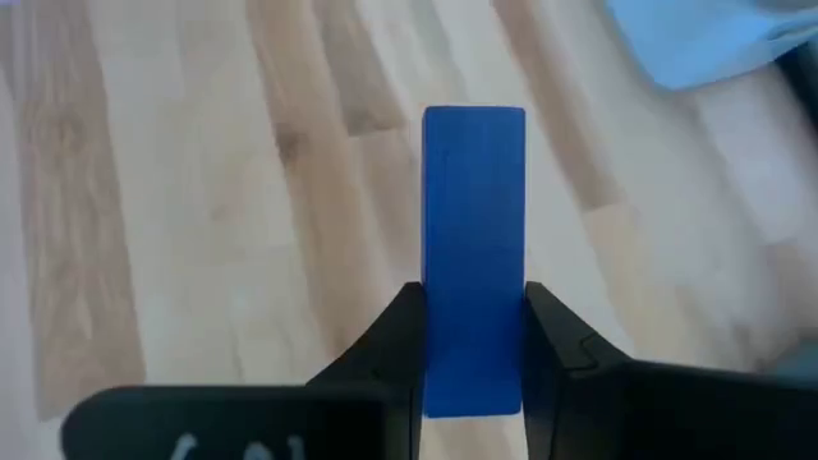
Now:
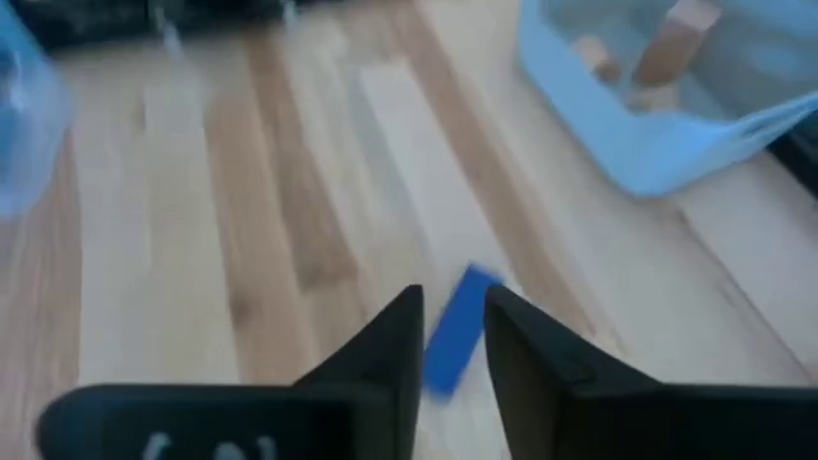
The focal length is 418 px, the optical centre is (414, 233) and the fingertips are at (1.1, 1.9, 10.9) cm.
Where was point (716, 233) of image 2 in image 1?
[725, 133]
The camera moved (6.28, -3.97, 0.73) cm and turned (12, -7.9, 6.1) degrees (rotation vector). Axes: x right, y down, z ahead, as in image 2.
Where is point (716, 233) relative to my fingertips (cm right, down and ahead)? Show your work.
Same point in image 1: (725, 133)
Lens distortion: small
Without the rotation = (725, 133) rotated by (-12, 7.9, -6.1) degrees = (801, 178)
Parallax in x = 801 - 716 = 85 px
Pixels from centre = 801 - 414 = 387 px
Depth = (focal length * move right - pixels from centre * move ahead) / parallax = (418 * 6.28 - 387 * 0.73) / 85 = (2625.04 - 282.51) / 85 = 2342.53 / 85 = 27.6 cm
Right of the camera ≈ 20.2 cm
Down from the camera ≈ 0.0 cm
Offset = (right, down, depth) - fingertips = (20.2, 0.0, 27.6) - (1.1, 1.9, 10.9) = (19.1, -1.9, 16.7) cm
Between the fingers? no
